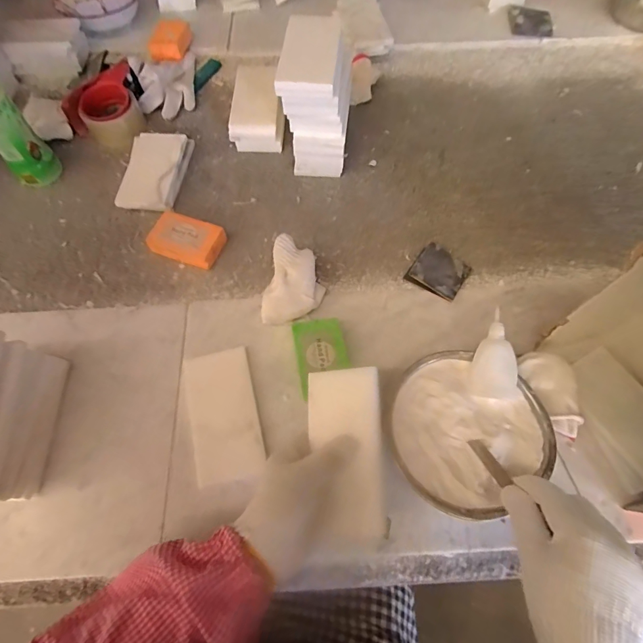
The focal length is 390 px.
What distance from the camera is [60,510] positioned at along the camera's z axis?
417 millimetres

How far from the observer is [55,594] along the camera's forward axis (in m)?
0.391

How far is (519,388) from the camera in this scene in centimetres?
41.4

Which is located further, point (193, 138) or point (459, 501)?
point (193, 138)

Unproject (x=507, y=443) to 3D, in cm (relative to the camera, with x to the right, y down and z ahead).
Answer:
(18.8, 12.4, 39.6)

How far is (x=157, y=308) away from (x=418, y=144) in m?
0.504

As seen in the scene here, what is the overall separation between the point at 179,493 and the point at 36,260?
0.416 meters

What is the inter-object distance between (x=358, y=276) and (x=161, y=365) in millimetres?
284

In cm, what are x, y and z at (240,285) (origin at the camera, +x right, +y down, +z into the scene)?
(-11.2, -5.0, 54.4)

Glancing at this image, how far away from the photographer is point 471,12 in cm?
84.4

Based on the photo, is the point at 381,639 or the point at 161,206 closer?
the point at 381,639

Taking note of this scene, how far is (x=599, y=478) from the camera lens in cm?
42.2

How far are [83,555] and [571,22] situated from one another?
4.151ft

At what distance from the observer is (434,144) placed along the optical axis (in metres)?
0.673

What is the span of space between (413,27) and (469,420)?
0.829m

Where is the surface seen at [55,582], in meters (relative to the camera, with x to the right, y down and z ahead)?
(-0.266, 0.260, 0.390)

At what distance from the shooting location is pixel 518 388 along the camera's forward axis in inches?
16.29

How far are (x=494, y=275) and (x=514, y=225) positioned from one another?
0.108m

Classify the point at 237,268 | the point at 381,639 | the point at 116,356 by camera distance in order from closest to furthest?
the point at 381,639 < the point at 116,356 < the point at 237,268

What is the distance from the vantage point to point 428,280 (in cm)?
51.7

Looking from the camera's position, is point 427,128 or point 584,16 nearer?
point 427,128

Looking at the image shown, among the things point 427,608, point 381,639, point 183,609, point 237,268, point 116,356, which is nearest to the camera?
point 183,609

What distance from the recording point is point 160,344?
49.2cm
